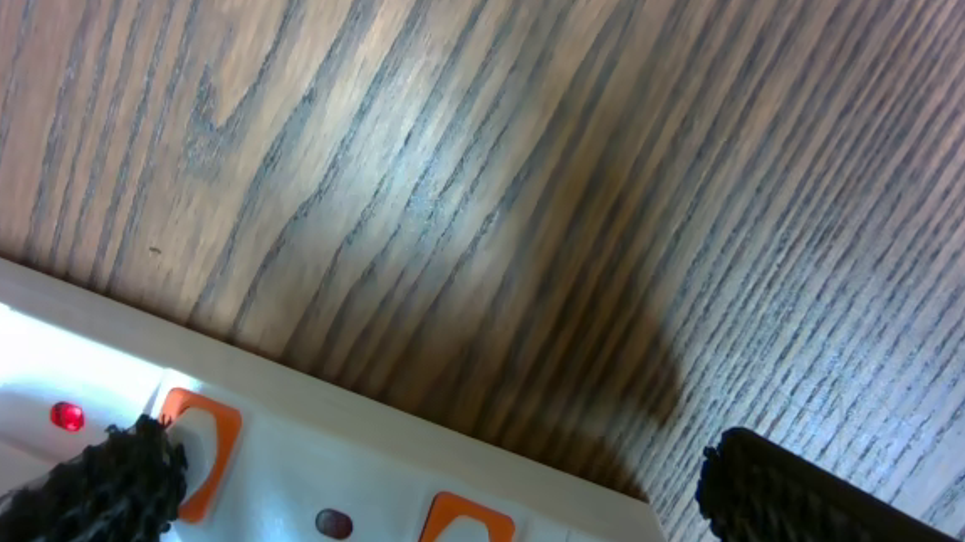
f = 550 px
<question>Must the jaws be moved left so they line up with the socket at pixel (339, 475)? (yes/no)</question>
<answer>yes</answer>
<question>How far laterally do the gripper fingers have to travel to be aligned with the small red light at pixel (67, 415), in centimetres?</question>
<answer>Just about 7.3 centimetres to the left.</answer>
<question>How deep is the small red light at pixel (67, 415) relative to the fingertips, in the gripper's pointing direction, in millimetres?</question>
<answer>The small red light at pixel (67, 415): 8 millimetres.</answer>
